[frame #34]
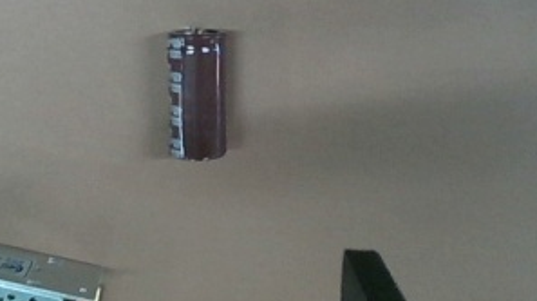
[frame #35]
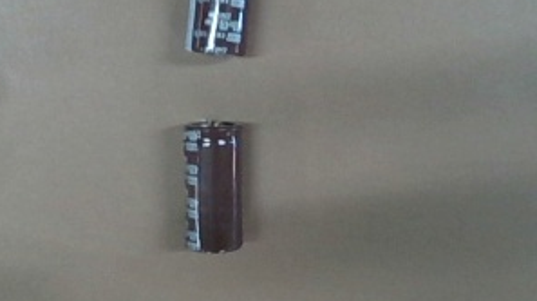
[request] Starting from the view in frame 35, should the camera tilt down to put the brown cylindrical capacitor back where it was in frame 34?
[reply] yes
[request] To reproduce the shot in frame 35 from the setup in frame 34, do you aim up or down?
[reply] up
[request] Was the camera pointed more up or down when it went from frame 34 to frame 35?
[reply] up
